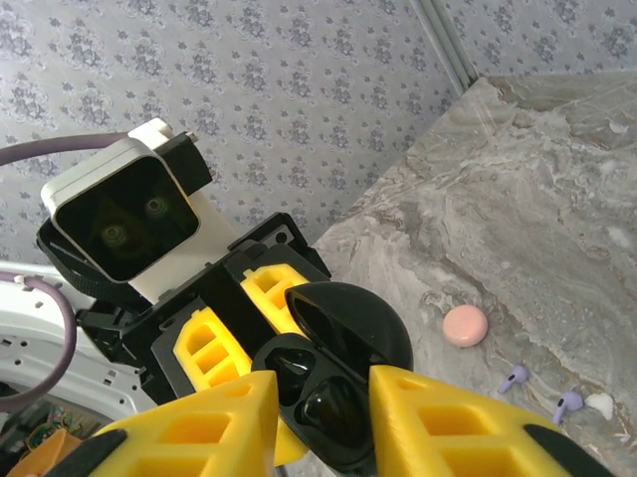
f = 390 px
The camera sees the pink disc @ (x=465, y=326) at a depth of 42 centimetres.
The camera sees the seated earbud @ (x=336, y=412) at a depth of 10 centimetres.
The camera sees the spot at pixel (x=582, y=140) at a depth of 52 centimetres.
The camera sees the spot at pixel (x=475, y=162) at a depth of 62 centimetres.
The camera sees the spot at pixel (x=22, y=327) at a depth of 31 centimetres.
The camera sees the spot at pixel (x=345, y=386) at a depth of 10 centimetres.
